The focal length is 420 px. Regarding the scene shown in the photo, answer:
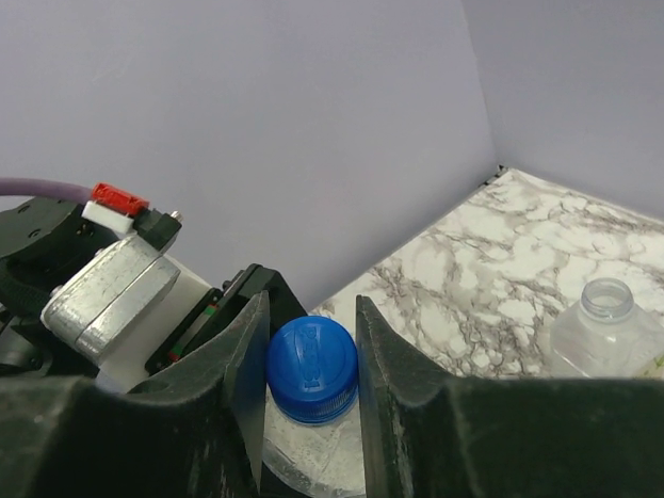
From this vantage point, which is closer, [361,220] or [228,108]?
[228,108]

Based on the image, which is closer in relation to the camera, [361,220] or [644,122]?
[644,122]

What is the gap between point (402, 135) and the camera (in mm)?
772

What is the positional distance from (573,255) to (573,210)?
10.7cm

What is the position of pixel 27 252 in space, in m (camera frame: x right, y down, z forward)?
(-0.141, 0.001, 0.192)

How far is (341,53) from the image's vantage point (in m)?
0.656

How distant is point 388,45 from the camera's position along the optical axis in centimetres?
68.4

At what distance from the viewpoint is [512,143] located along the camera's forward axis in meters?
0.827

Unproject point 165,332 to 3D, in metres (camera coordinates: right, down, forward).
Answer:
(-0.077, 0.038, 0.193)

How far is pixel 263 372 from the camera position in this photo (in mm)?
99

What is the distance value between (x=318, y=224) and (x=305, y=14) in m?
0.340

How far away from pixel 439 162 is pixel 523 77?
21.0 cm

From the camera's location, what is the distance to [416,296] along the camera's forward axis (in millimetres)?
727

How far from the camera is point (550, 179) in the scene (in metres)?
0.796

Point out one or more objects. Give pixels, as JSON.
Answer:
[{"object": "uncapped clear bottle", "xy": [609, 336]}]

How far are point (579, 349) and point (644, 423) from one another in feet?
1.343

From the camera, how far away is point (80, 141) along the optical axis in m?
0.553

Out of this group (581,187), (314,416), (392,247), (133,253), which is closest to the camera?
(314,416)
